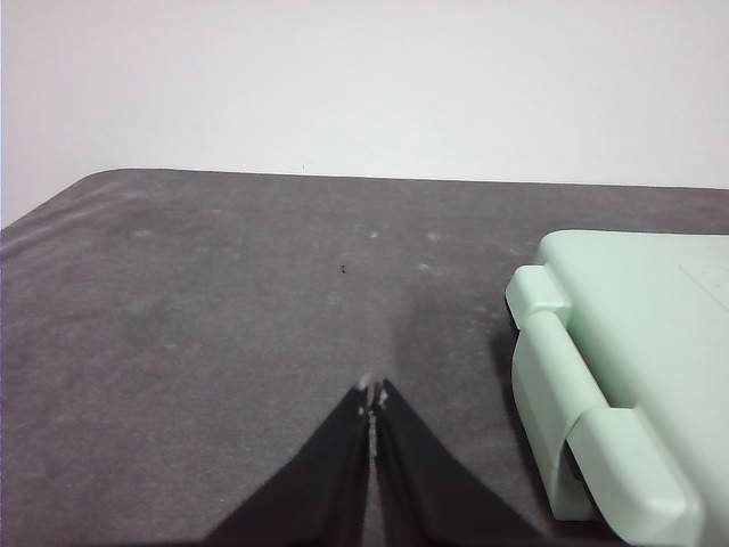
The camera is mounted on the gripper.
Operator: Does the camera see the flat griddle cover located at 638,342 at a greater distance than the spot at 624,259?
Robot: no
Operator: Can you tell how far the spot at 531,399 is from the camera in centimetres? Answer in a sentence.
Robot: Relative to the camera, the spot at 531,399 sits at a depth of 26.9 cm.
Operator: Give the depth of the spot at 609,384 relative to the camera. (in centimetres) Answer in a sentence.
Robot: The spot at 609,384 lies at roughly 23.4 cm from the camera.
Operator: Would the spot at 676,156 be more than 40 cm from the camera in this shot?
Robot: yes
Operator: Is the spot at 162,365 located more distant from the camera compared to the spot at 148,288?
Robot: no
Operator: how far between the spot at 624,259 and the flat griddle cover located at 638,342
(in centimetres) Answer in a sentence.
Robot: The flat griddle cover located at 638,342 lies at a distance from the spot at 624,259 of about 9.0 cm.
